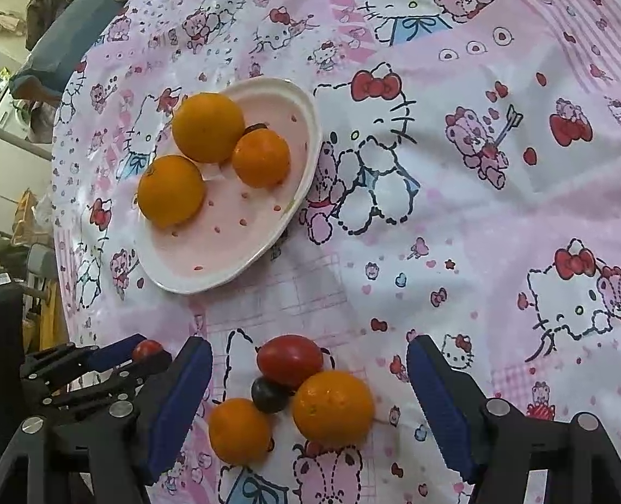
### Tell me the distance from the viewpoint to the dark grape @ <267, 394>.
The depth is 18.9 cm.

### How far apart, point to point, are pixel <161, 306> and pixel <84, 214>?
Just about 20.5 cm.

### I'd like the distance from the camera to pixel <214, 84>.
The camera is 31.6 cm from pixel <214, 84>.

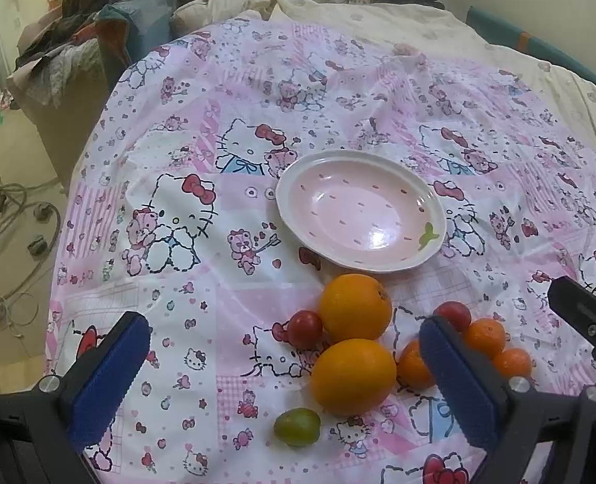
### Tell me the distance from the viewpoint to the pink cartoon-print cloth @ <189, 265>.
The depth is 27.5 cm.

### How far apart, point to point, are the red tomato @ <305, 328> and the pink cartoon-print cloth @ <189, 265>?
Just about 11.7 cm.

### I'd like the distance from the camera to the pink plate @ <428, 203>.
The camera is 36.9 cm from the pink plate @ <428, 203>.

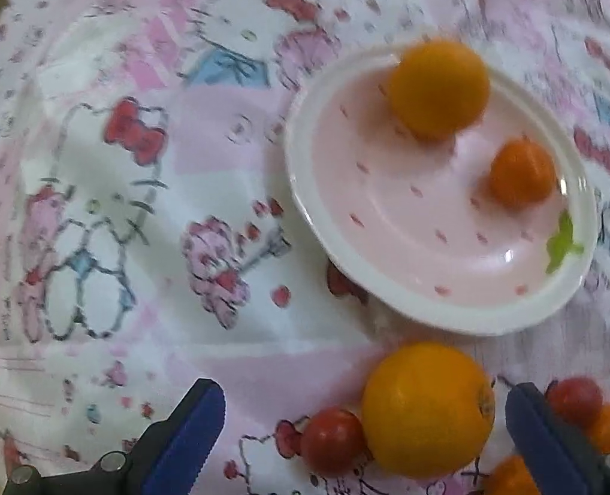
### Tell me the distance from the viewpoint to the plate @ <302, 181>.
The depth is 18.0 cm.

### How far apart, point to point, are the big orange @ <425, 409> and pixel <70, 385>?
Just about 15.9 cm.

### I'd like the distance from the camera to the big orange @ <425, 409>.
The camera is 12.5 cm from the big orange @ <425, 409>.

